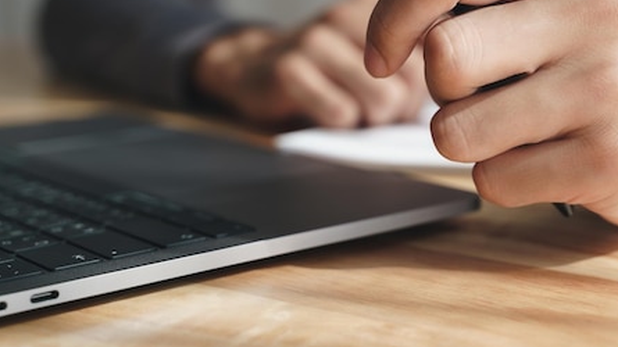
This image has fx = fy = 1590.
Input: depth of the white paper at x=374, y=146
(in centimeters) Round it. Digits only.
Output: 68
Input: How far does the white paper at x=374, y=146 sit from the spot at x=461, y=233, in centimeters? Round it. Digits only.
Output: 15
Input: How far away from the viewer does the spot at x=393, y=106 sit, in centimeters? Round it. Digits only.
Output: 73
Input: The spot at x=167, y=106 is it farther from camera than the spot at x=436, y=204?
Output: yes
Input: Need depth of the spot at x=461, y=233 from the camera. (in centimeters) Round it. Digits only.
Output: 54
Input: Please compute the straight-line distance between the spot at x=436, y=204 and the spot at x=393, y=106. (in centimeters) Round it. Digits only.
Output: 20
